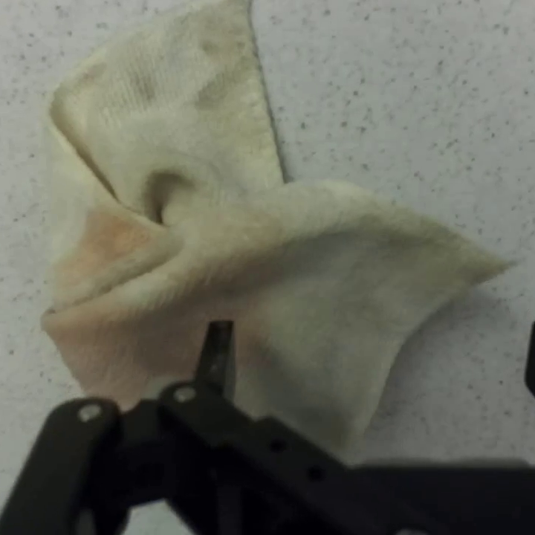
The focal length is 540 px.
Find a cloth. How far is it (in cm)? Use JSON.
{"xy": [193, 242], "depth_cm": 17.7}
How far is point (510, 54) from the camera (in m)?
0.182
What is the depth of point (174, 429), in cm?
10.9
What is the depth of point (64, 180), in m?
0.194
